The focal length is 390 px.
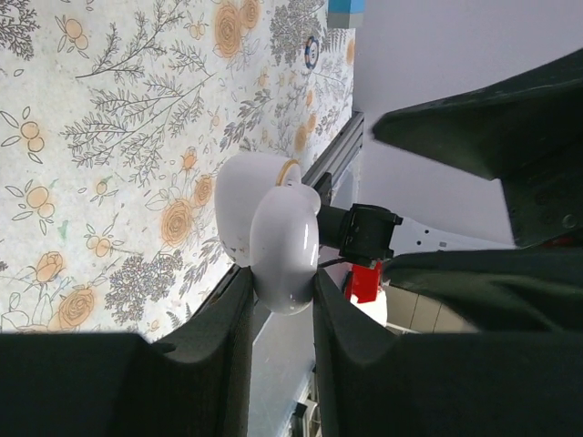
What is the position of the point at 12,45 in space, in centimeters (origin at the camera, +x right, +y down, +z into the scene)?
(-13.5, -8.3, 18.8)

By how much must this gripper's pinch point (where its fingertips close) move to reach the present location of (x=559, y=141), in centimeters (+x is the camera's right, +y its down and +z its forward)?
(11.4, -5.3, 1.3)

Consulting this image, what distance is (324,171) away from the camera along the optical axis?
2.205 ft

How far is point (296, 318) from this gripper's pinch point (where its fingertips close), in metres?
0.578

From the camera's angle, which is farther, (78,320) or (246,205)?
(78,320)

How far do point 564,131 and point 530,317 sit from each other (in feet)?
0.255

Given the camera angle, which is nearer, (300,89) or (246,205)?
(246,205)

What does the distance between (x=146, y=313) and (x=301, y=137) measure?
0.321m

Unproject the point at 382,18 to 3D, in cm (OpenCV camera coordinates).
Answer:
(16.0, -35.4, 69.2)

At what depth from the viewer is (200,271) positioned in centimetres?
38.8

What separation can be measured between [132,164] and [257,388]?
0.448 metres

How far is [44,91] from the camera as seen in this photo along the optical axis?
207 mm

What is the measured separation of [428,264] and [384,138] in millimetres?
64

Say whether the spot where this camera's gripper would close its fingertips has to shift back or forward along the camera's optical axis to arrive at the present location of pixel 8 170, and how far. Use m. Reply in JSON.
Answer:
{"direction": "forward", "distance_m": 0.051}

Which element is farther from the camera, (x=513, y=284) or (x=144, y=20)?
(x=144, y=20)

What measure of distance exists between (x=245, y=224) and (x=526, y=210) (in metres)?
0.129

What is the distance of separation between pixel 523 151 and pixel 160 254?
0.268 m

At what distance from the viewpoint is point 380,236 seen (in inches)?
21.32

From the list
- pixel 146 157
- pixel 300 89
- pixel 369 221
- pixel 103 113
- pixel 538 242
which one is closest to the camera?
pixel 538 242

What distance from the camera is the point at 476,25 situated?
0.639 metres

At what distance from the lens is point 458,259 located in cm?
12.3

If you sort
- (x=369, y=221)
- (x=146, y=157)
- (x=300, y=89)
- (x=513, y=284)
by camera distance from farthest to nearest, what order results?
(x=369, y=221), (x=300, y=89), (x=146, y=157), (x=513, y=284)

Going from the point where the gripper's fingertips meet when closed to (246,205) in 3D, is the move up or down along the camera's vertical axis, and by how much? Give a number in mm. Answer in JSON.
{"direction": "up", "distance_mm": 25}

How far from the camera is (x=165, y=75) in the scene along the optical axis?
0.284 metres

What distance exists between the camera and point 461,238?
1.652 ft

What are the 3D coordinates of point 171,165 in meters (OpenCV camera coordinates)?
(-0.096, -0.042, 0.313)

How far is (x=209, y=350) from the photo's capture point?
0.071 metres
